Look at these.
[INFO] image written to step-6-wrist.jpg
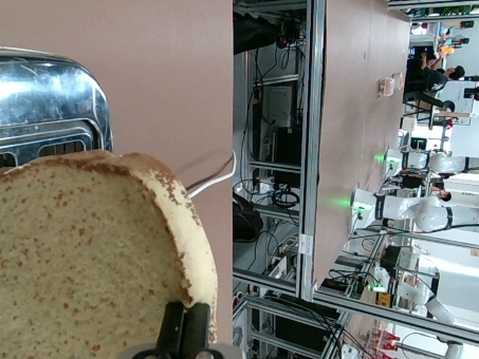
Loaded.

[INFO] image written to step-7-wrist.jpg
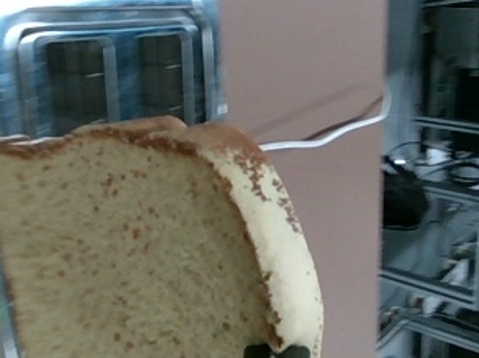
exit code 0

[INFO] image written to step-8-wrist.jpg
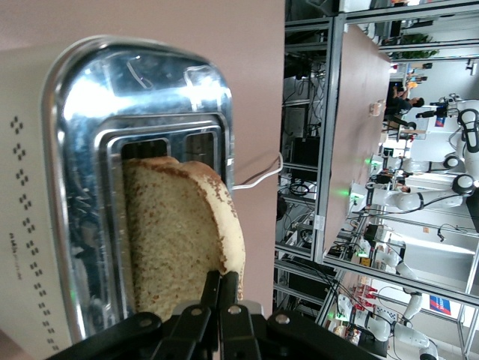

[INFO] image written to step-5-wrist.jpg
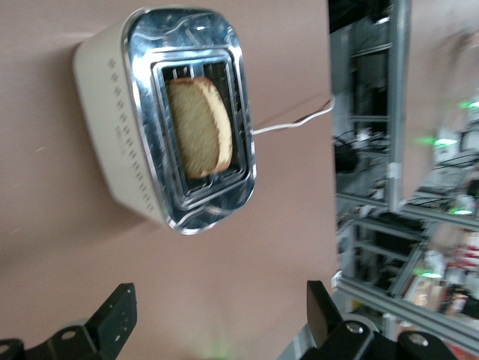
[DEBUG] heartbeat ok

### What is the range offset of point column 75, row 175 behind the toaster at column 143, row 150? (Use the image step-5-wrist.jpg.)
Around 11.6 cm deeper.

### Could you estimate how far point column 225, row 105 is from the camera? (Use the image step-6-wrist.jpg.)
Point column 225, row 105 sits about 80.6 cm away.

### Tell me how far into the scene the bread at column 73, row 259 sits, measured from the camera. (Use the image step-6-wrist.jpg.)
Estimated at 17.6 cm.

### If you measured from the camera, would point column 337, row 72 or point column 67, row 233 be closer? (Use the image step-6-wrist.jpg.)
point column 67, row 233

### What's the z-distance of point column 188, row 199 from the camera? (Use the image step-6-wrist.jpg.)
15.9 cm.

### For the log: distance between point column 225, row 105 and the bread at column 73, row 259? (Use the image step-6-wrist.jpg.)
I'd say 65.7 cm.

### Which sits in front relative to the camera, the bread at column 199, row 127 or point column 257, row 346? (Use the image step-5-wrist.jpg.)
That would be the bread at column 199, row 127.

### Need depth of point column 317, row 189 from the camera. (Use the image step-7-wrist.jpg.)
Somewhere near 79.4 cm.

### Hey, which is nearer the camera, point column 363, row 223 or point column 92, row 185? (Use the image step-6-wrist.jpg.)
It looks like point column 92, row 185 is nearer.

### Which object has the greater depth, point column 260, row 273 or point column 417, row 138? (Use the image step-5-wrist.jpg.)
Point column 417, row 138, it's more distant.

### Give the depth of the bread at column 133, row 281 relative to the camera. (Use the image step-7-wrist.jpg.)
About 18.6 cm.

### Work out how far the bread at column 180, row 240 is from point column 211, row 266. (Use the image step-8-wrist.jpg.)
Looks like 2.3 cm.

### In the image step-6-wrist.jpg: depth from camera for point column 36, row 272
The camera is 18.8 cm from point column 36, row 272.

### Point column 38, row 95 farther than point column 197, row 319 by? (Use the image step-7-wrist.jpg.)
Depth difference is 11.3 cm.

